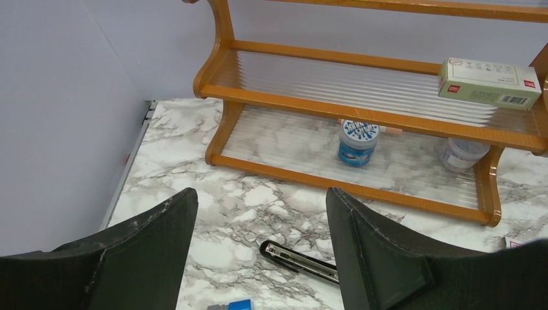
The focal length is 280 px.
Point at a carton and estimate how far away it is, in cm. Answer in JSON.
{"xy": [488, 82], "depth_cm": 36.6}
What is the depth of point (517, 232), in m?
0.44
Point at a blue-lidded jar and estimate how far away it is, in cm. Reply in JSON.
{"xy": [358, 142], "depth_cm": 45.5}
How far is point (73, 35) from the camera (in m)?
0.48
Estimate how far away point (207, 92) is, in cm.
43.5
